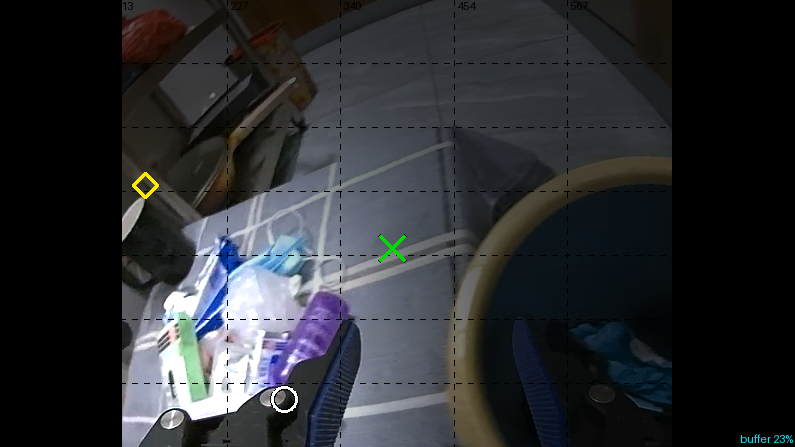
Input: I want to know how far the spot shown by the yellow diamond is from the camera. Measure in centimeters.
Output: Seen from the camera, the spot shown by the yellow diamond lies at a depth of 46.8 centimetres.
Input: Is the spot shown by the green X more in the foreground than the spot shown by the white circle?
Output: no
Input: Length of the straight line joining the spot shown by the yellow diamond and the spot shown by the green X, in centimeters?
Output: The vector from the spot shown by the yellow diamond to the spot shown by the green X has a length of 43.5 centimetres.
